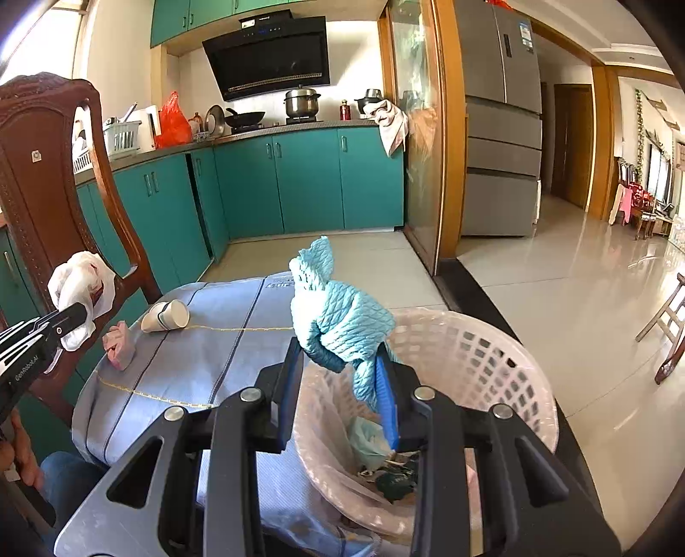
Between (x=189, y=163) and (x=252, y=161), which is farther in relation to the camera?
(x=252, y=161)

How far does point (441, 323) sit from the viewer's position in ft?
1.075

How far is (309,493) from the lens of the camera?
185 mm

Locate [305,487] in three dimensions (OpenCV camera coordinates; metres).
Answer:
(-0.031, 0.199, 0.190)

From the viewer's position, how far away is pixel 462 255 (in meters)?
1.509

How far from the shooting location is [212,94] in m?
1.622

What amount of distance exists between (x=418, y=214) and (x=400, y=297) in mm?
570

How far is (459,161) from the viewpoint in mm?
1120

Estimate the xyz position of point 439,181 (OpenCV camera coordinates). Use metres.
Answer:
(0.454, -0.438, 1.081)

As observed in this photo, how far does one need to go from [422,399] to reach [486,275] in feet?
4.810

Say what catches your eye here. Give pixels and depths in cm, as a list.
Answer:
- bunched light-blue quilted cloth [338,316]: 11.0 cm
- tipped white paper cup [167,316]: 38.5 cm
- crumpled pink wrapper [119,346]: 30.6 cm
- blue-grey tablecloth [205,359]: 34.7 cm

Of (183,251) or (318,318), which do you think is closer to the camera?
(318,318)

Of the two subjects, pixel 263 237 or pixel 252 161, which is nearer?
pixel 252 161

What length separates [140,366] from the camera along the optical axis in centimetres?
32.7

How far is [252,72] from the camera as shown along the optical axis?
1452mm

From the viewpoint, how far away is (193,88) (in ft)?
5.146

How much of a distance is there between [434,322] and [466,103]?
1.554m

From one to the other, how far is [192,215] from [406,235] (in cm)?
134.7
